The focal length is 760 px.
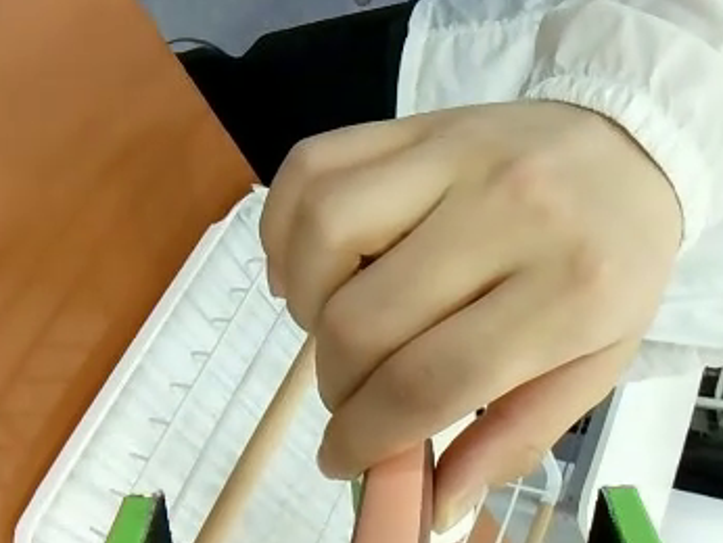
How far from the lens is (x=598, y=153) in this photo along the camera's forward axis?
0.677 feet

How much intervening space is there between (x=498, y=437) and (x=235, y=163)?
1.205ft

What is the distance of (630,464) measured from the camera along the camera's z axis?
1.280 metres

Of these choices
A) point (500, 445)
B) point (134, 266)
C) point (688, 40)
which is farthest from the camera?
point (134, 266)

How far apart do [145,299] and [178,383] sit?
6.2 cm

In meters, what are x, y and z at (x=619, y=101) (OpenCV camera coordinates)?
(0.081, -0.054, 0.226)

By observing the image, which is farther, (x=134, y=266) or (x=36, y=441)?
(x=134, y=266)

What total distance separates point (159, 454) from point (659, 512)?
1.371 meters

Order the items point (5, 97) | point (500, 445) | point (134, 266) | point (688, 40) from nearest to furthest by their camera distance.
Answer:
point (500, 445)
point (688, 40)
point (5, 97)
point (134, 266)

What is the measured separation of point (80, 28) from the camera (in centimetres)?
41.7

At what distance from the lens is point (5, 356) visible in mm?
391

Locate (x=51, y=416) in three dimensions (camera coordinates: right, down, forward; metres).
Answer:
(-0.183, 0.084, 0.416)

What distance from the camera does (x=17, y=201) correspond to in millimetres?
393

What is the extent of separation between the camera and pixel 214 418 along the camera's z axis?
522 mm

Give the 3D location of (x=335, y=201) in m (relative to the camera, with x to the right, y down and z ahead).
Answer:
(-0.006, -0.017, 0.183)

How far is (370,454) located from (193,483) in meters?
0.361

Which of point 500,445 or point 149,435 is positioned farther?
point 149,435

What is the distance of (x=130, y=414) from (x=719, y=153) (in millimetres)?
373

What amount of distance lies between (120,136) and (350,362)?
31.8cm

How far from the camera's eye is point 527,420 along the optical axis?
0.206m

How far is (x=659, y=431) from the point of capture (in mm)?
1432

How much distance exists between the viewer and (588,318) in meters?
0.182

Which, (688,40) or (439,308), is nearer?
(439,308)
